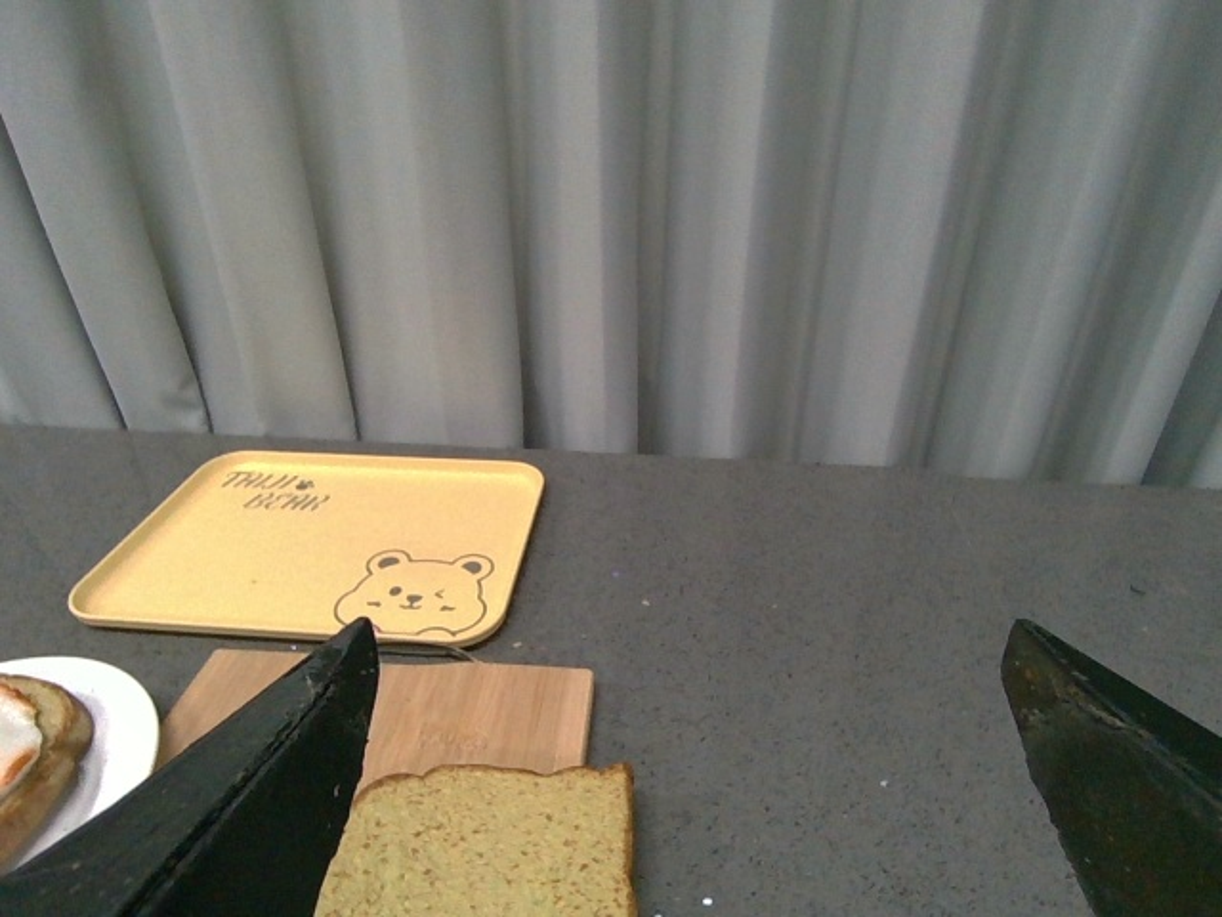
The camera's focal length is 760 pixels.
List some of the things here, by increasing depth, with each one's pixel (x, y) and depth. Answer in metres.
toasted bread: [447, 839]; 0.348 m
toasted bread: [65, 725]; 0.380 m
white plate: [121, 755]; 0.397 m
brown wooden cutting board: [426, 717]; 0.430 m
yellow bear tray: [285, 545]; 0.593 m
gray curtain: [976, 237]; 0.643 m

